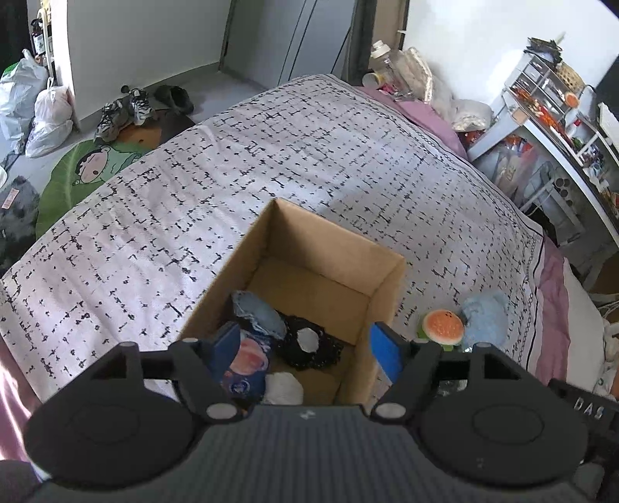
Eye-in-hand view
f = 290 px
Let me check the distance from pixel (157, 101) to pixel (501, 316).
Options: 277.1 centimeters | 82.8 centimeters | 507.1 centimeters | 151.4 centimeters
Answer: 151.4 centimeters
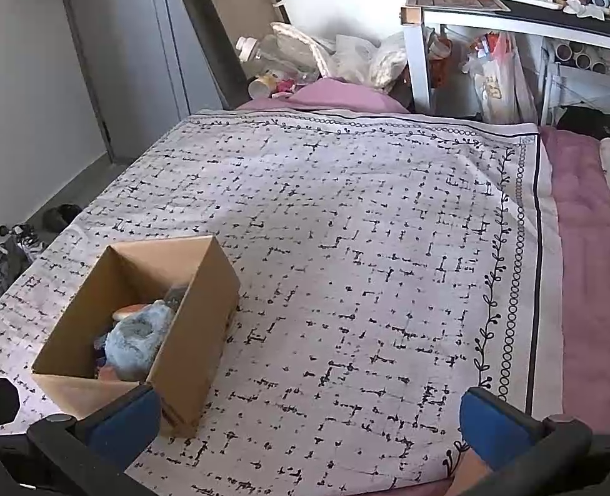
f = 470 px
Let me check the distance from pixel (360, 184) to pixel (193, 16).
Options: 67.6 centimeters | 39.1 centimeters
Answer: 67.6 centimeters
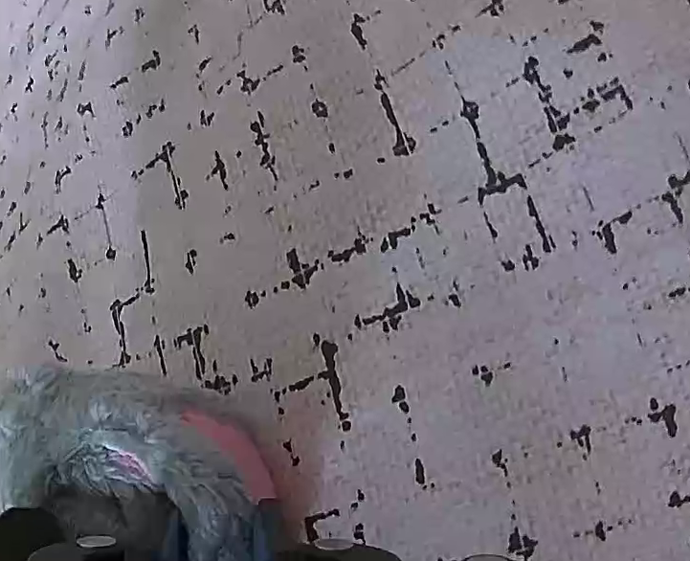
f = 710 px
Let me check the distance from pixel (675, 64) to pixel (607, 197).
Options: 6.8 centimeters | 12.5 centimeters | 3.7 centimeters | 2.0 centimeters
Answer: 3.7 centimeters
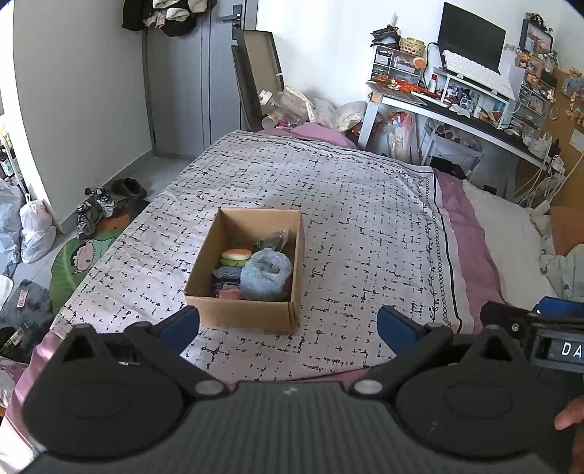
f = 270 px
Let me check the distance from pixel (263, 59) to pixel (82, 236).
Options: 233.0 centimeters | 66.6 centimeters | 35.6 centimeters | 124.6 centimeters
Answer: 124.6 centimeters
